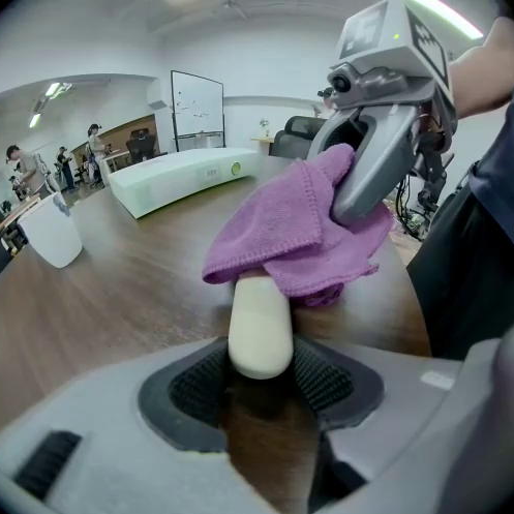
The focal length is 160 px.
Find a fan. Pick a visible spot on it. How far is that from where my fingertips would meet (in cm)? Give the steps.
Where the fingertips would meet: pixel (267, 332), depth ≈ 11.0 cm
Fan: pixel (262, 326), depth ≈ 8.9 cm
Forward = object depth − fingertip depth = 8.9 − 11.0 = -2.1 cm
Right of the fingertips ≈ -0.5 cm
Down from the fingertips ≈ -1.4 cm
Total distance = √(forward² + right² + down²) = √((-2.1)² + (-0.5)² + (-1.4)²) = 2.6 cm
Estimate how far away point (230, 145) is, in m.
2.624
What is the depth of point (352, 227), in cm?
10.3
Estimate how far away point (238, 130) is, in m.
2.400
